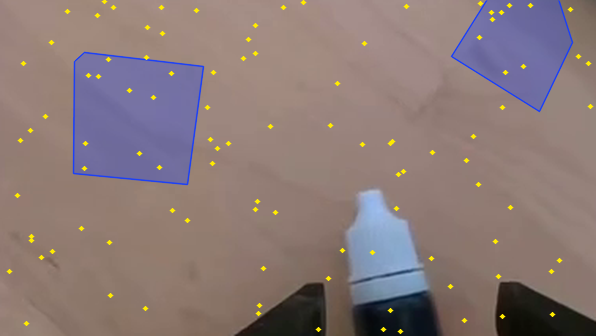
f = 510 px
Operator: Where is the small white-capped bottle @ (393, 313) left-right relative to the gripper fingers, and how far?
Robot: Left 0.003 m.
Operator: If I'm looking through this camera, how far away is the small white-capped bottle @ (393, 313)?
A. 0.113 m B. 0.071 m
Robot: A
